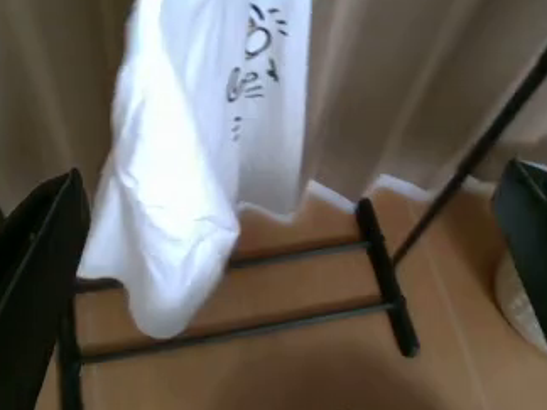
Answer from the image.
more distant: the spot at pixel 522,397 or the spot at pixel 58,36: spot at pixel 522,397
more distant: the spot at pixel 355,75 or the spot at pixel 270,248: spot at pixel 270,248
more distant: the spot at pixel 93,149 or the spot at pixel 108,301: spot at pixel 108,301
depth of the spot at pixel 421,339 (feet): 4
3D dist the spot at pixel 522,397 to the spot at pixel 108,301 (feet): 3
